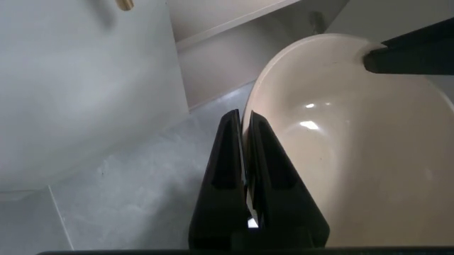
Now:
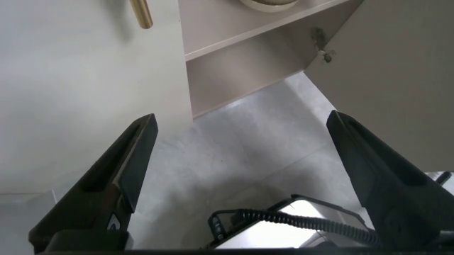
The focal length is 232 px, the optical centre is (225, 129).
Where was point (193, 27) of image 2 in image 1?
[184, 13]
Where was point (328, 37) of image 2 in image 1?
[328, 21]
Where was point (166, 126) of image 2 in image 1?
[163, 118]
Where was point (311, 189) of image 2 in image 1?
hidden
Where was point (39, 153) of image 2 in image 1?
[28, 150]
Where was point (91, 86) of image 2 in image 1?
[75, 77]
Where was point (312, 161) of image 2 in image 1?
hidden
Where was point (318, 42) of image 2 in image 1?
[317, 27]
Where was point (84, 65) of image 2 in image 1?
[65, 55]
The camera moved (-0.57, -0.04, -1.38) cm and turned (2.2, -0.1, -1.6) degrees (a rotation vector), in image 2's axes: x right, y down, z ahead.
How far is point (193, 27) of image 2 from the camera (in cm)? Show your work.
Match in image 1: (184, 13)
Lens distortion: small
With the camera's turn undone = (184, 13) rotated by (-2.2, 0.1, 1.6) degrees = (188, 23)
Parallax in x = 188 - 193 = -5 px, too small to triangulate
Depth by eye ≈ 35.6 cm
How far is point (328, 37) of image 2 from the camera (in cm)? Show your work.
Match in image 1: (328, 21)
Lens distortion: small
With the camera's turn undone = (328, 21) rotated by (-2.2, 0.1, 1.6) degrees = (330, 34)
Parallax in y = 34 - 37 = -3 px, too small to triangulate
Depth by eye ≈ 56.0 cm
